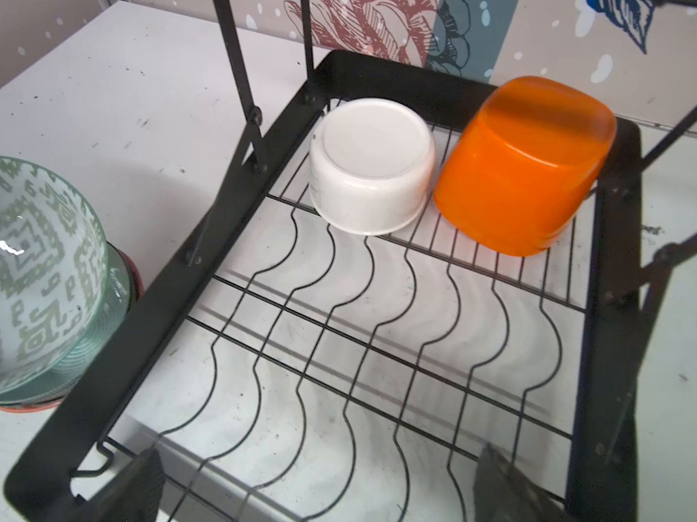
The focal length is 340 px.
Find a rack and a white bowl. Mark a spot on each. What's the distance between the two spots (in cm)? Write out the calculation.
Rack: at (196, 275), depth ~ 25.2 cm
White bowl: at (371, 145), depth ~ 26.4 cm
Difference across the image ~ 16.5 cm
Depth difference = 26.4 - 25.2 = 1.2 cm
Total distance = sqrt(difference across the image**2 + depth difference**2) = sqrt(16.5**2 + 1.2**2) = 16.5 cm
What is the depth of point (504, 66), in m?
0.426
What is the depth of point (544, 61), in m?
0.404
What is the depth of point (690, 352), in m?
0.255
